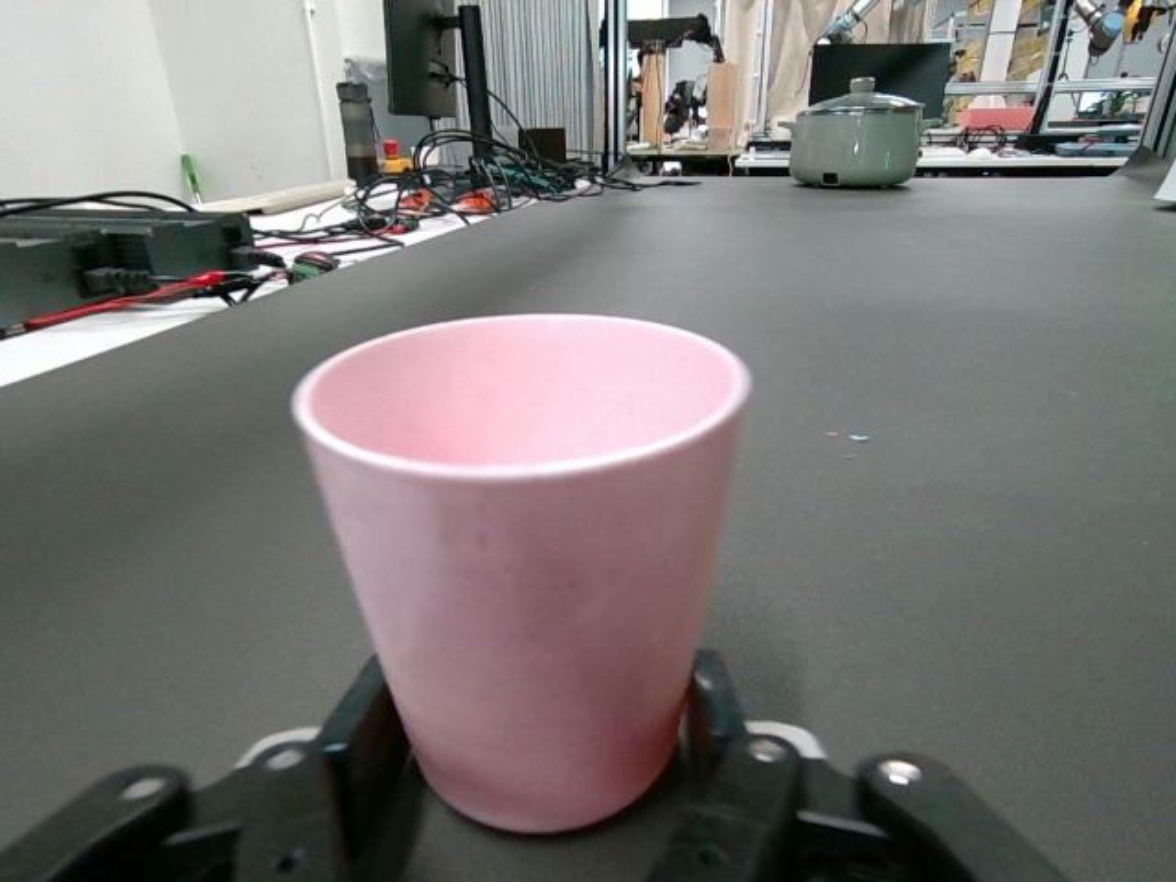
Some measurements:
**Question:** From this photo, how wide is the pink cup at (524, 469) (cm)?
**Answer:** 6.0 centimetres

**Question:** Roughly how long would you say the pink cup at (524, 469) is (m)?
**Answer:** 0.096 metres

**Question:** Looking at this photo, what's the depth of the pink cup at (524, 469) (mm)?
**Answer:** 90 millimetres

